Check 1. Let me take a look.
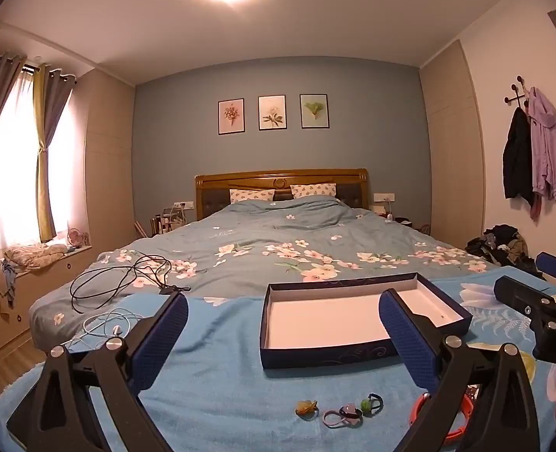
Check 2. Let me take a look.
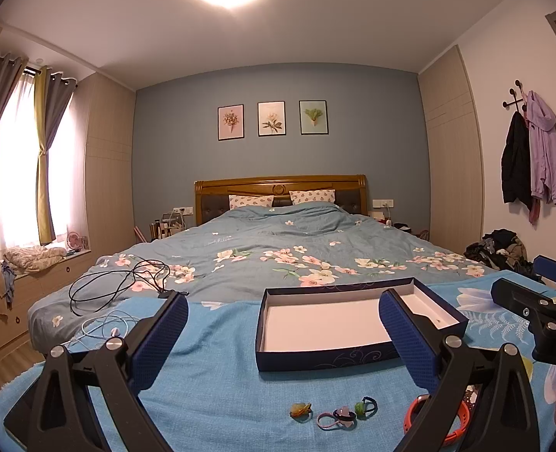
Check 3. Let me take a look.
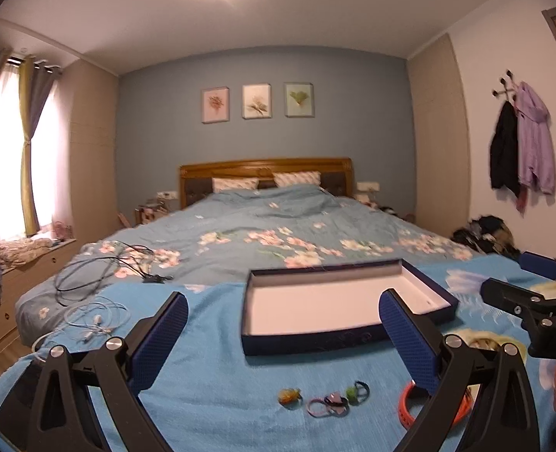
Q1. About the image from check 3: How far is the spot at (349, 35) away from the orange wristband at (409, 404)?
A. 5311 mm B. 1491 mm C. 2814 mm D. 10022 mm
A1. C. 2814 mm

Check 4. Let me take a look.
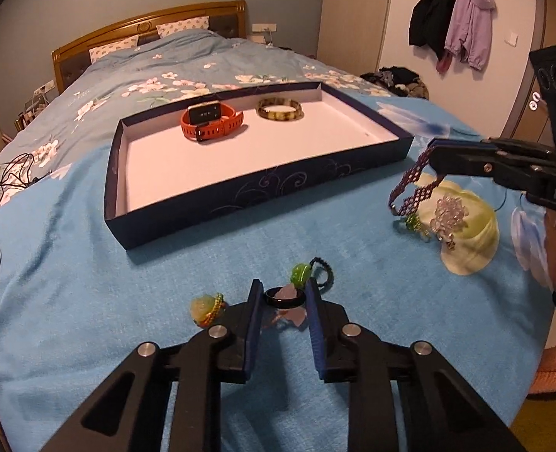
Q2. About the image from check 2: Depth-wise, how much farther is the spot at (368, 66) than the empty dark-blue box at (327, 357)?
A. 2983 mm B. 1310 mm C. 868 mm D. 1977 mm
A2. D. 1977 mm

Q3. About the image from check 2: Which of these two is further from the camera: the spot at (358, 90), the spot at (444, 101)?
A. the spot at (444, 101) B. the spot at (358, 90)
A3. B. the spot at (358, 90)

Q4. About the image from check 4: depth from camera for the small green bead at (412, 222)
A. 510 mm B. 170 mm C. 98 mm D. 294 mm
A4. B. 170 mm

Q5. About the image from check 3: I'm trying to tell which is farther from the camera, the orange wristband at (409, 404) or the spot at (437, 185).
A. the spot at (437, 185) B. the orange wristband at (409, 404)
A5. A. the spot at (437, 185)

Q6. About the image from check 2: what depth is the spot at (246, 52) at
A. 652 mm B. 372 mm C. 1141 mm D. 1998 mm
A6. D. 1998 mm

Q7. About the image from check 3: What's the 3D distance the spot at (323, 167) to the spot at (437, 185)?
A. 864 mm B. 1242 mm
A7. B. 1242 mm

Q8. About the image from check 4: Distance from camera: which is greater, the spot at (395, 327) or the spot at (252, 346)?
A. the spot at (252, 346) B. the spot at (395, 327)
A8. B. the spot at (395, 327)

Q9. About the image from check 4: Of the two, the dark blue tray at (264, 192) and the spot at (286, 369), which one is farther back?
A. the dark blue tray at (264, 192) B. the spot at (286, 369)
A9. A. the dark blue tray at (264, 192)

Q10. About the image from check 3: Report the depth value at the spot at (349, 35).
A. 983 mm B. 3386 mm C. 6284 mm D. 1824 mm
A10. D. 1824 mm

